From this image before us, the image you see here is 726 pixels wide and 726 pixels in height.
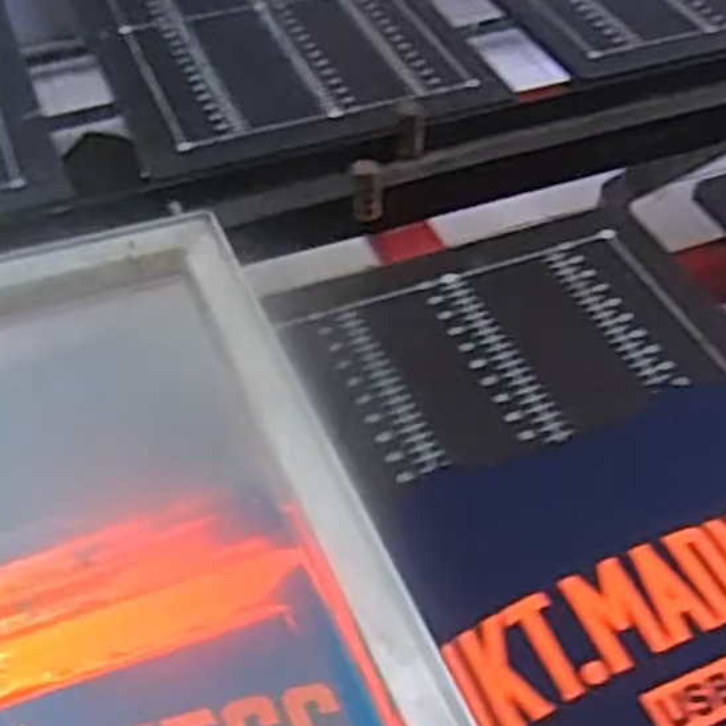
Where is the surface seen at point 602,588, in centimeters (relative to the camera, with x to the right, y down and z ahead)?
(15.7, 14.8, 67.0)

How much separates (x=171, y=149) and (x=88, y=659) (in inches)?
22.29

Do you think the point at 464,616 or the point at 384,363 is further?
the point at 384,363

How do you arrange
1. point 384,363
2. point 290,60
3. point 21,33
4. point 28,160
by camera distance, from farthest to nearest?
point 21,33
point 290,60
point 28,160
point 384,363

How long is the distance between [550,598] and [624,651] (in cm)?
5.7

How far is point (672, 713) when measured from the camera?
0.612 metres

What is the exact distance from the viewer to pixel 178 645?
1.954ft

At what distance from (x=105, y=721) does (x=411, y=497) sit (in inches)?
9.91

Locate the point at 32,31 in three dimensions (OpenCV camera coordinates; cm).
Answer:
(-76.6, -77.0, 241.8)

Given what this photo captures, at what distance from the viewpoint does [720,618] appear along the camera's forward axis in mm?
654

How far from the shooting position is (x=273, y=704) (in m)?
0.571

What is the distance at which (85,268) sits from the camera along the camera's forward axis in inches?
30.19

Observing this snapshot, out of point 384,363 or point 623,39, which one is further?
point 623,39

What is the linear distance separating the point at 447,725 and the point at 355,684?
0.200ft

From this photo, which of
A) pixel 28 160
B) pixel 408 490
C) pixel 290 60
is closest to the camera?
pixel 408 490

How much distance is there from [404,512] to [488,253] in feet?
0.984

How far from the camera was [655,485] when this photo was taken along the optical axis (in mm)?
727

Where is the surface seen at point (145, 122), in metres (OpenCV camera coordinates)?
(-0.218, -0.241, 1.039)

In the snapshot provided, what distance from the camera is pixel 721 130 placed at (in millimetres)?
1003

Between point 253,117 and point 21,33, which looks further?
point 21,33

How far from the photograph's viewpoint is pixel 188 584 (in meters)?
0.619

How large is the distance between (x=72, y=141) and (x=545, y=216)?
46.5 cm

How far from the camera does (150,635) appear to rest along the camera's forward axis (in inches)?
23.55
